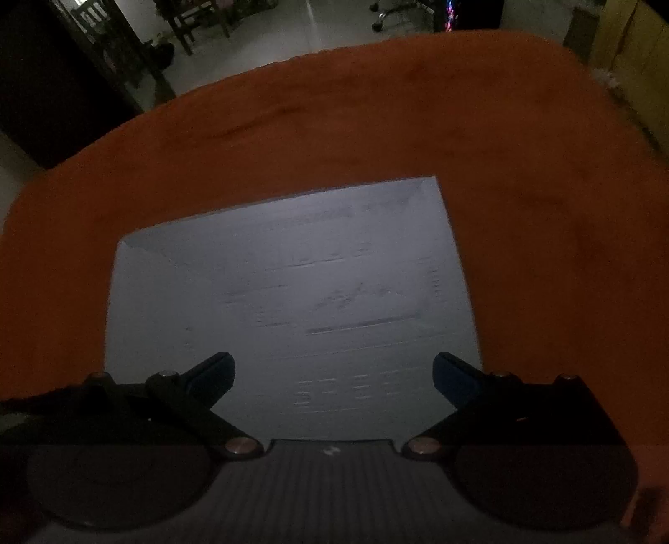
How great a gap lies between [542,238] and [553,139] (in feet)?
0.628

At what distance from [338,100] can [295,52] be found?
4.254 ft

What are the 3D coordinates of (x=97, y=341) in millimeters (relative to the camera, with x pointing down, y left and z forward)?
(94, 367, 373)

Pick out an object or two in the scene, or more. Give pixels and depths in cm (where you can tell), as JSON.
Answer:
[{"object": "wooden chair", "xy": [192, 16]}, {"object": "orange cloth", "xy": [522, 167], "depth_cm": 34.8}]

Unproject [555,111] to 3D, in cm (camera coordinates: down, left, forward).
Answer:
(-28.4, -37.2, 37.1)

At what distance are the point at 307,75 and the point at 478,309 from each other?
1.599 feet

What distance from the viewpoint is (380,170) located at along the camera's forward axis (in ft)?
1.252

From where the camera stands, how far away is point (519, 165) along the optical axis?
34.9cm

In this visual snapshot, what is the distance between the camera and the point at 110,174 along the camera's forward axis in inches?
20.03

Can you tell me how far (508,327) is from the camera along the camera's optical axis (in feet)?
0.946

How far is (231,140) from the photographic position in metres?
0.455

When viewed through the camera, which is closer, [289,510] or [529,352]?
[289,510]

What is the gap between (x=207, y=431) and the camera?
0.061 m

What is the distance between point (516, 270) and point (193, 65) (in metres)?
2.205

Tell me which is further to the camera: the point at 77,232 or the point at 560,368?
the point at 77,232

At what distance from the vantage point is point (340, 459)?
53 mm

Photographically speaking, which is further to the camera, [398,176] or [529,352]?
[398,176]

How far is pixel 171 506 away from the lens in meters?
0.036
